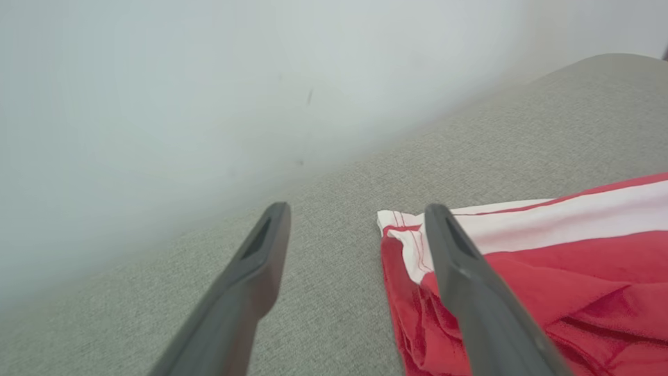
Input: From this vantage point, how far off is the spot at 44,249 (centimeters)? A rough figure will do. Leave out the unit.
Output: 35
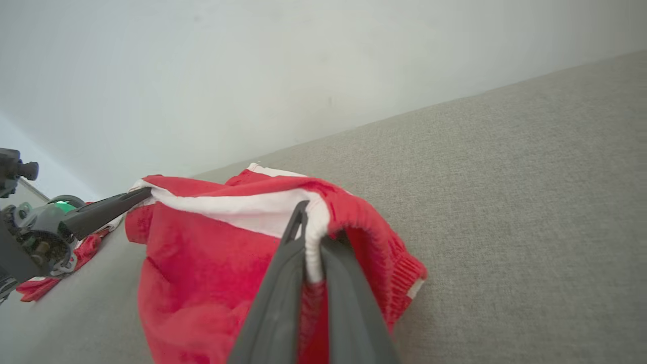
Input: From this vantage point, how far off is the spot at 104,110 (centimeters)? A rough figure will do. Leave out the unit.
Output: 70
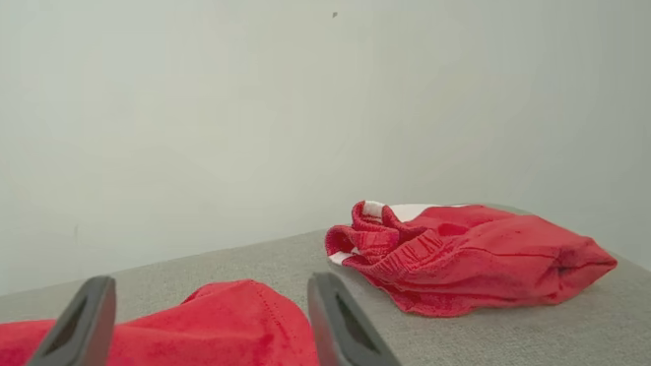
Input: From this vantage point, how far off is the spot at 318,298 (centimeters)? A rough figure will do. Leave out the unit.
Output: 10
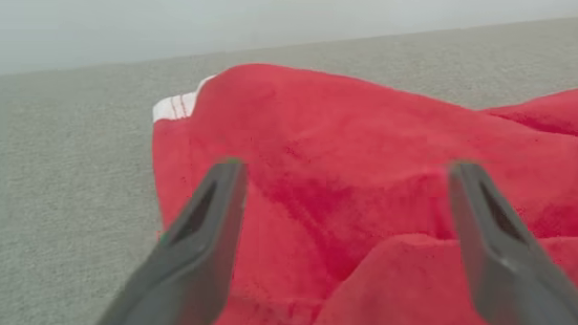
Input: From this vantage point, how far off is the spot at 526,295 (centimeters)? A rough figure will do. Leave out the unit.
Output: 8
